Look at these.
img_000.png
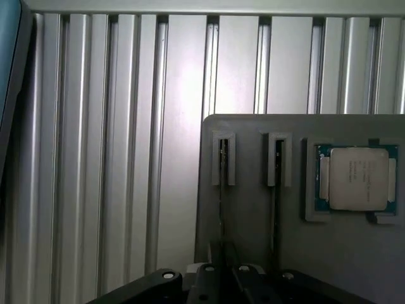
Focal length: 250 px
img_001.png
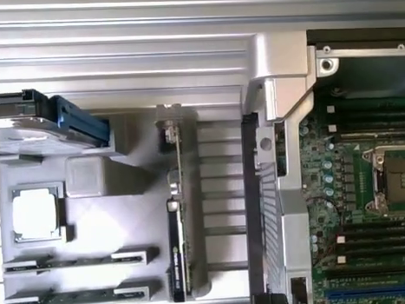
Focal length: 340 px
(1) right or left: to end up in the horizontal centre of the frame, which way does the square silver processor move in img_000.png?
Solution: left
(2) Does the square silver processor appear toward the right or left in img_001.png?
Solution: left
